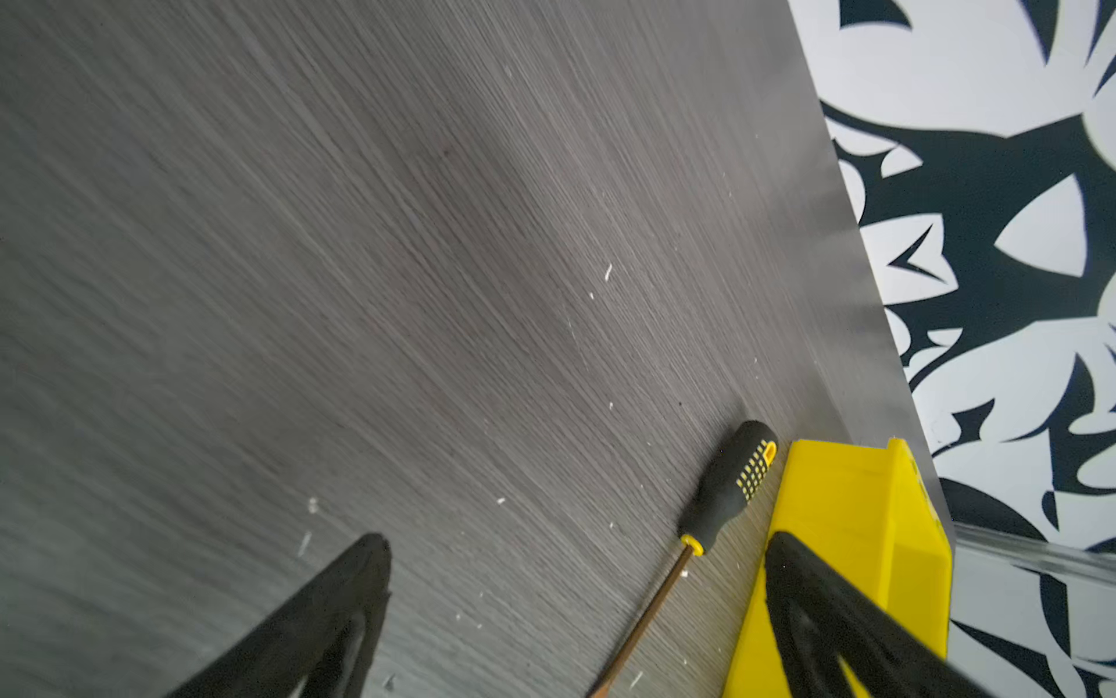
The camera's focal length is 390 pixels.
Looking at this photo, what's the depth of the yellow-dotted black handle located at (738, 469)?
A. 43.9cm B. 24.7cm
B. 24.7cm
